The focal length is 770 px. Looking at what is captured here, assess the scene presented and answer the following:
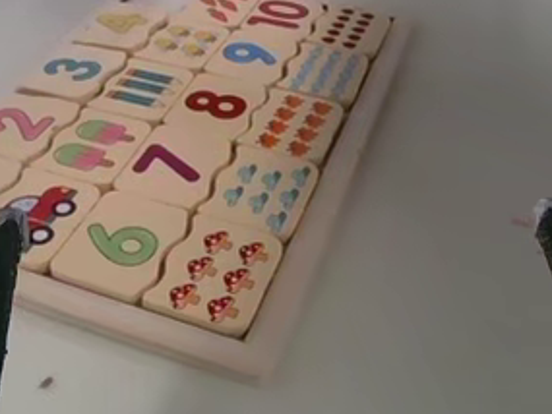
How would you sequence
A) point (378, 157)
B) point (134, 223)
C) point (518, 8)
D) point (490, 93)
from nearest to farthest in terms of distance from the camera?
point (134, 223) < point (378, 157) < point (490, 93) < point (518, 8)

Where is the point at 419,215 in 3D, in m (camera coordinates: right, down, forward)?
(0.043, 0.002, 0.236)

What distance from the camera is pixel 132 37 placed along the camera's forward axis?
30.1 centimetres

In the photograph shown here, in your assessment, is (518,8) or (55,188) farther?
(518,8)

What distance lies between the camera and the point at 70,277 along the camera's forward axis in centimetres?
20.0

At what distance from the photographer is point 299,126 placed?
0.858ft

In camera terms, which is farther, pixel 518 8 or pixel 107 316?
pixel 518 8

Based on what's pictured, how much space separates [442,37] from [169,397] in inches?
8.42

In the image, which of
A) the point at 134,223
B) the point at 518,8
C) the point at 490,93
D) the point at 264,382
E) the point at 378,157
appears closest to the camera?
the point at 264,382

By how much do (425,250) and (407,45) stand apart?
0.412ft

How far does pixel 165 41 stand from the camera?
0.302 metres

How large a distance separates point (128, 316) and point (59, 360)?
0.021 metres

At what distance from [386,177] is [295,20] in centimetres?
10.4

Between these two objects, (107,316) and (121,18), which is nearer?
(107,316)

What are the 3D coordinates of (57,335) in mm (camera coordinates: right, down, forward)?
(-54, 32, 188)

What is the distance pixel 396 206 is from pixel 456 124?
0.181 feet

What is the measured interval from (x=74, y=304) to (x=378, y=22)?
193 millimetres

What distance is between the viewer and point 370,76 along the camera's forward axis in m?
0.296

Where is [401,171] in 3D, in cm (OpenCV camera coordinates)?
(4.1, -1.2, 25.2)

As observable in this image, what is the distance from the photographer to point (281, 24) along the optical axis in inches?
12.53

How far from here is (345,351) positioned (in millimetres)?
194

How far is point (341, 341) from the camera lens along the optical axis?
196mm

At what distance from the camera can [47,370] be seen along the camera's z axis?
0.180 m
